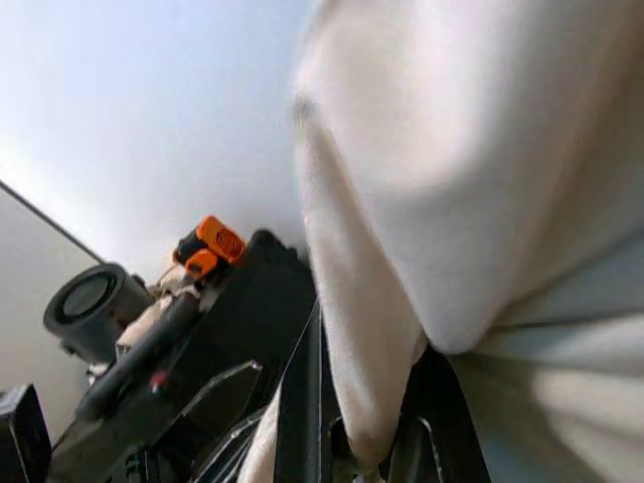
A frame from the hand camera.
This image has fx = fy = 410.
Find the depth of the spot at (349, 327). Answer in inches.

About 2.4 in from the camera.

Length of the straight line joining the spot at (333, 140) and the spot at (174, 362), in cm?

Best guess: 49.3 cm.

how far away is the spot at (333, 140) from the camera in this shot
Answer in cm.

About 6.8 cm.

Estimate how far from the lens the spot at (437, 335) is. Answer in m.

I'd say 0.067 m.

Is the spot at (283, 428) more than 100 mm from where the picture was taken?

No.

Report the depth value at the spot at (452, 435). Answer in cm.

Roughly 6.2 cm.

